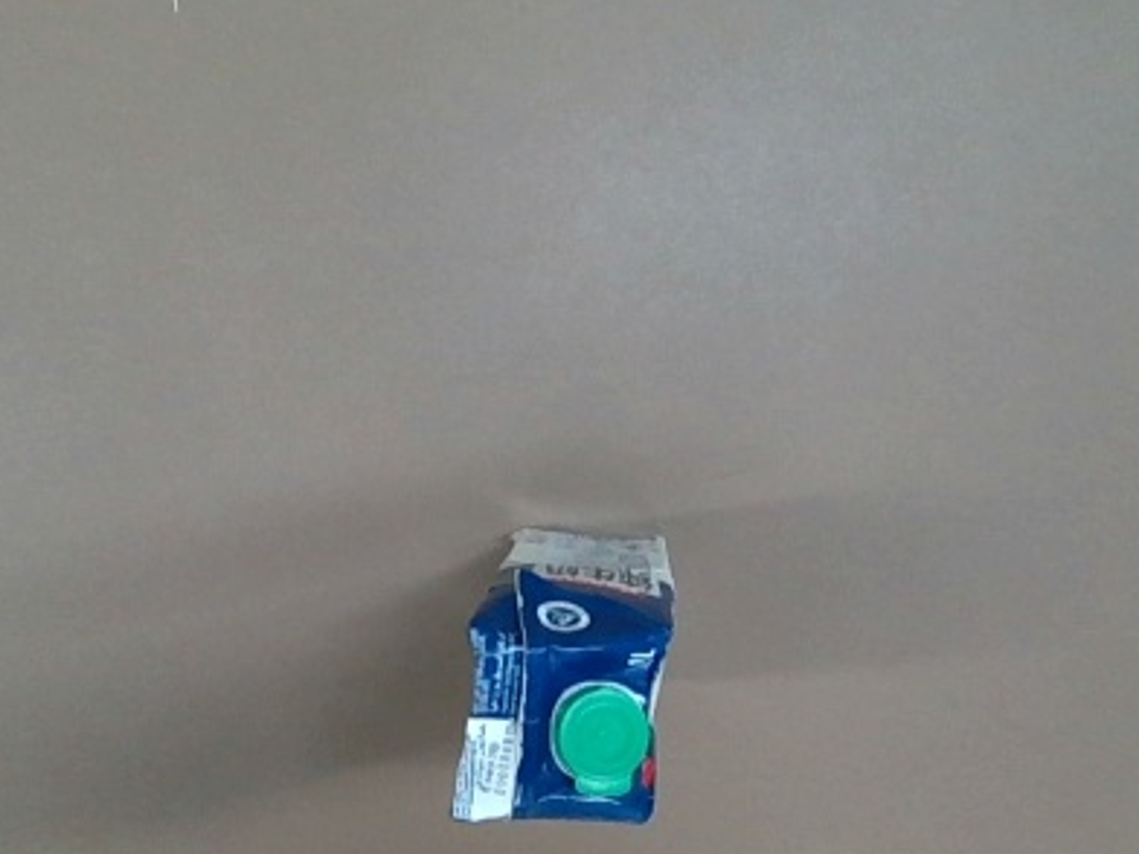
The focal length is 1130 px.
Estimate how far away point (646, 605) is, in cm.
39.7
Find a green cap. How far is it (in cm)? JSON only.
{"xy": [600, 727], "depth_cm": 36.6}
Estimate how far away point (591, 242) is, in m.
0.528
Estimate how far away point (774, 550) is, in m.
0.557
